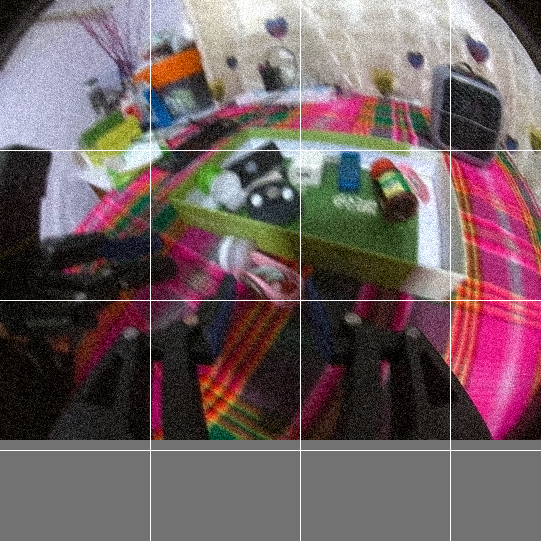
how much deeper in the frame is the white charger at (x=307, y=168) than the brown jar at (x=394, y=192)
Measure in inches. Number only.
2.1
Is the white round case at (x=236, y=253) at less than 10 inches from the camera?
Yes.
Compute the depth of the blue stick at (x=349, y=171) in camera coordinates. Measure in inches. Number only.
7.1
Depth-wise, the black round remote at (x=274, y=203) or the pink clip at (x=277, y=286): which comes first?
pink clip
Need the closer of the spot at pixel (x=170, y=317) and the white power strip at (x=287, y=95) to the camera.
spot at pixel (x=170, y=317)
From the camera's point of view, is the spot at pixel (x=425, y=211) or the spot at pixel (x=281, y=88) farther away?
spot at pixel (x=281, y=88)
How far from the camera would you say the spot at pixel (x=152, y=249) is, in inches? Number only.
6.2
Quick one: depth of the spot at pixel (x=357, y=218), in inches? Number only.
6.4
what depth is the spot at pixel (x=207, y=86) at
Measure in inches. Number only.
19.2
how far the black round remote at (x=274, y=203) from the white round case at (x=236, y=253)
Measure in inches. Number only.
2.2
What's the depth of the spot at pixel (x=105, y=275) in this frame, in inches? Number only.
3.5
